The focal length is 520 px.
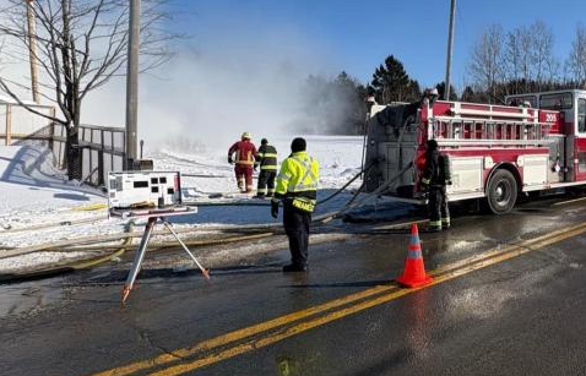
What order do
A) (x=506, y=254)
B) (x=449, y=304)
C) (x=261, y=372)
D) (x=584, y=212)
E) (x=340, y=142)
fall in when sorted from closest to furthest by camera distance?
(x=261, y=372), (x=449, y=304), (x=506, y=254), (x=584, y=212), (x=340, y=142)

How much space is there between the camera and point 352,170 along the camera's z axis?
19.8 m

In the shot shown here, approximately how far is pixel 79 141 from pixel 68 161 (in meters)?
0.67

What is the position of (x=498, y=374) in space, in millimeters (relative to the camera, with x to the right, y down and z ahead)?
(1383, 1253, 3458)

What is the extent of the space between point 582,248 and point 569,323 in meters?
3.27

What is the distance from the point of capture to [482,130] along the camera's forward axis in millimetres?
10083

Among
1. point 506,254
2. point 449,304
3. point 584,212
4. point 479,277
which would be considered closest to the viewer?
point 449,304

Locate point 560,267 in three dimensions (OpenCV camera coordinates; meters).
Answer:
(3.22, 0.96, 6.10)

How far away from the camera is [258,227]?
9.12 meters

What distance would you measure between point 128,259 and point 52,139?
41.2 feet

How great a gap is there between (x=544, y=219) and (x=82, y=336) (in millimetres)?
8265

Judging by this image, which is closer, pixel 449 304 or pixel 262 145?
pixel 449 304

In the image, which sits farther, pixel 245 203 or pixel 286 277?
pixel 245 203

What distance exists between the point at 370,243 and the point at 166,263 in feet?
9.77

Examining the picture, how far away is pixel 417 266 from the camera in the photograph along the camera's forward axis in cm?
551

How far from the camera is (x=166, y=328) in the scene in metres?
4.46

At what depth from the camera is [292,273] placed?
613cm

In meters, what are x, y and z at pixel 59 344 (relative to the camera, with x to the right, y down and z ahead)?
(-1.81, 1.22, 4.21)

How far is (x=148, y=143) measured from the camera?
34235 mm

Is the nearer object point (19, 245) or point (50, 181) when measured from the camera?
point (19, 245)

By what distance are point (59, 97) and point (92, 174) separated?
2251mm

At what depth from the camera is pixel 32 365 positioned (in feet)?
12.6

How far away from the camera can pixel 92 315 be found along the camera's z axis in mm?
4885
